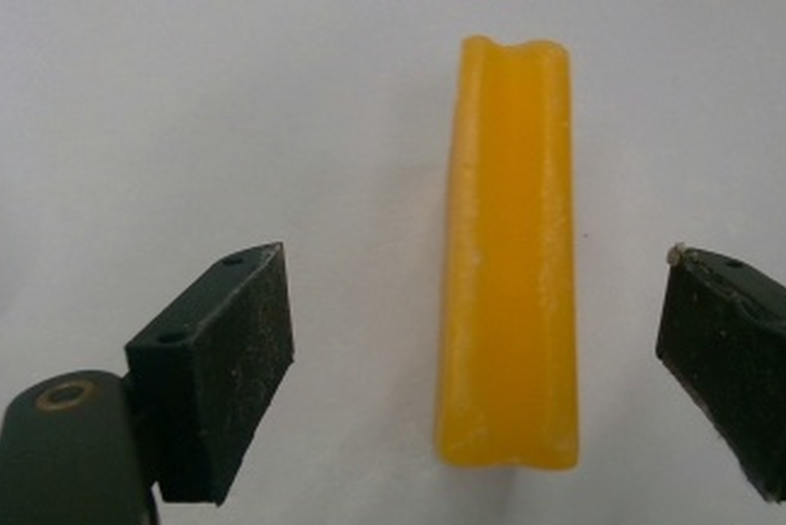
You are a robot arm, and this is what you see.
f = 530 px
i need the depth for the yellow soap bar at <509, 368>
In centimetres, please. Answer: 11.4 cm
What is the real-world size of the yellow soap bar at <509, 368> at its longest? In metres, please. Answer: 0.104 m
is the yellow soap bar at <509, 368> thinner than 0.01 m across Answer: no
